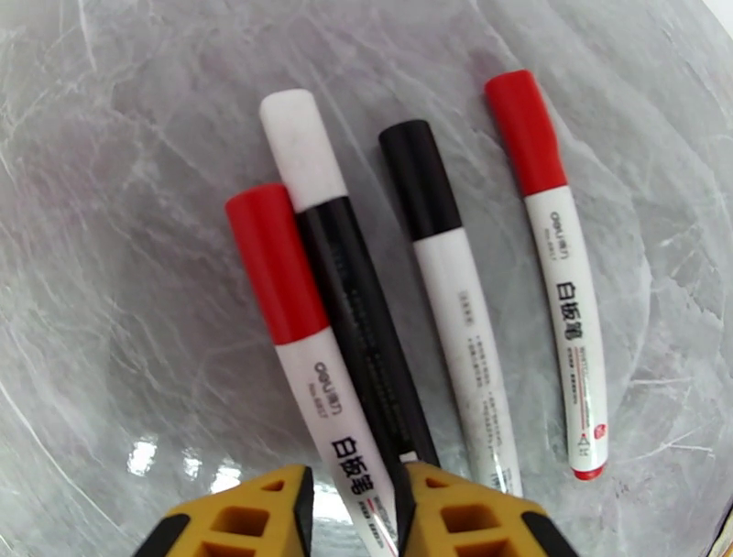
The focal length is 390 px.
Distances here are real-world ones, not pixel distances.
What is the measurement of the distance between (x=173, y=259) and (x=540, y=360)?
11.9cm

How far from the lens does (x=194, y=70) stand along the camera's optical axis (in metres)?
0.10

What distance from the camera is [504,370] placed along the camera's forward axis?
0.12m

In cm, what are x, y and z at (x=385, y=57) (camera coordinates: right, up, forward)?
(0.9, 7.3, 10.5)

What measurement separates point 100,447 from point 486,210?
0.15m

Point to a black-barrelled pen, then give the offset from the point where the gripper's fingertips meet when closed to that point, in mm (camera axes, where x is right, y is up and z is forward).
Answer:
[363, 321], offset (-1, 40, 3)

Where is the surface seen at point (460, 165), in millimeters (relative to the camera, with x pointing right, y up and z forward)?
(31, 37, 110)

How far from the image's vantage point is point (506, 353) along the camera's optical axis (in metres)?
0.12

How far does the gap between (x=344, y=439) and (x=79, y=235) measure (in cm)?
10.0

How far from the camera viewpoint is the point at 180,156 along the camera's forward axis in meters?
0.10

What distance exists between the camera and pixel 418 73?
0.11m

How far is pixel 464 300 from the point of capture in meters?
0.10

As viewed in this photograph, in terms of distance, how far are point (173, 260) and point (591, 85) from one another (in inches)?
6.57

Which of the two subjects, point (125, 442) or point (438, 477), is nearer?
point (438, 477)

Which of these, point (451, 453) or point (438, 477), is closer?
point (438, 477)

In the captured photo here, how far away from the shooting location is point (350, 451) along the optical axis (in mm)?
93

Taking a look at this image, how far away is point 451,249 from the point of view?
9.5 centimetres

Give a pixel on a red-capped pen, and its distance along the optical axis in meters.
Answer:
(316, 384), 0.092 meters

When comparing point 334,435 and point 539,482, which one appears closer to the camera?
point 334,435

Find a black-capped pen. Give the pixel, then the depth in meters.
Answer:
(463, 340), 0.097 meters
